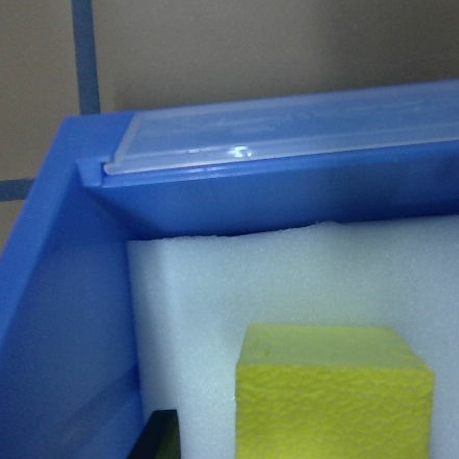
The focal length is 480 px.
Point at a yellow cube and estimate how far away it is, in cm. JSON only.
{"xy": [333, 411], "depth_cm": 14.4}
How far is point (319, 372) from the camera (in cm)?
14.3
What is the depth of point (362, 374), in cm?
14.3
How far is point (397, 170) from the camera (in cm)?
17.5
